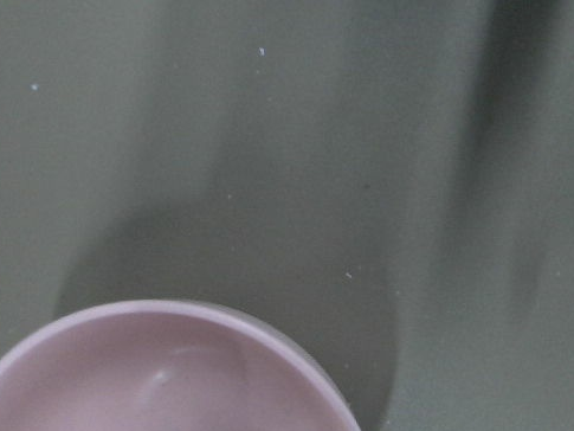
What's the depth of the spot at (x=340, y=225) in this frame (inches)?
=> 8.8
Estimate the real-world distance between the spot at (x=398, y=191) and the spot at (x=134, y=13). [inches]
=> 5.2
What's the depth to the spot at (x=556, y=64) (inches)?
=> 8.2
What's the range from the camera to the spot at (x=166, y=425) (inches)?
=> 8.7
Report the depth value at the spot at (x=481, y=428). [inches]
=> 8.6
